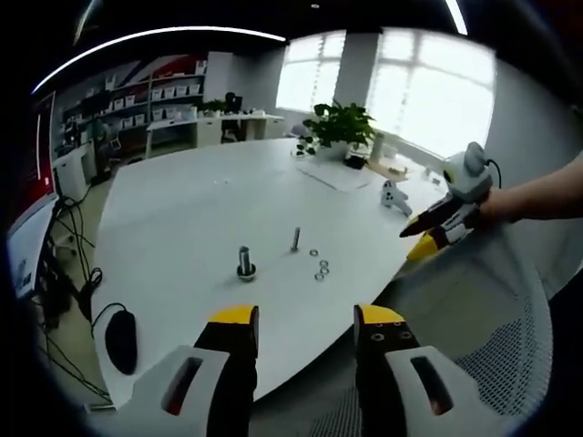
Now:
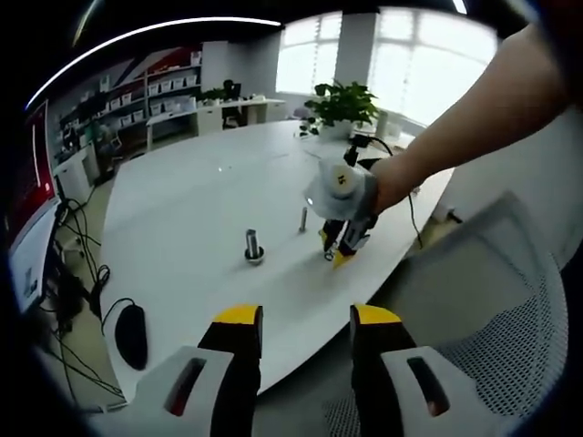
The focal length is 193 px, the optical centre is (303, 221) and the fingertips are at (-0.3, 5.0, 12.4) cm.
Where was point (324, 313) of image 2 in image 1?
[315, 328]
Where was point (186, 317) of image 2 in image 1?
[176, 326]
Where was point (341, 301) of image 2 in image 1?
[332, 318]
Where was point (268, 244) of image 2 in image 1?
[260, 262]
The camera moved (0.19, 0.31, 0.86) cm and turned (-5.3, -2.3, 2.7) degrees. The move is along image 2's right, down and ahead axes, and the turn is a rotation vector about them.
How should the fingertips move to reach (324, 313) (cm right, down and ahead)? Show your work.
In image 1: (315, 328)
Lens distortion: too large to triangulate
Depth ≈ 27.4 cm
Right of the camera ≈ 3.3 cm
Down from the camera ≈ 14.3 cm
From the fingertips = (right, down, depth) - fingertips = (3.3, 14.3, 27.4) - (-0.3, 5.0, 12.4) = (3.6, 9.3, 15.0) cm
If I closed now, would that point be between the fingertips? no
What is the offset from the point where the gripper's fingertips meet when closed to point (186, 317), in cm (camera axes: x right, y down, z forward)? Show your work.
In image 1: (176, 326)
Lens distortion: too large to triangulate
Depth ≈ 23.5 cm
Right of the camera ≈ -18.5 cm
Down from the camera ≈ 15.1 cm
From the fingertips = (right, down, depth) - fingertips = (-18.5, 15.1, 23.5) - (-0.3, 5.0, 12.4) = (-18.2, 10.1, 11.1) cm
If I closed now, would that point be between the fingertips? no
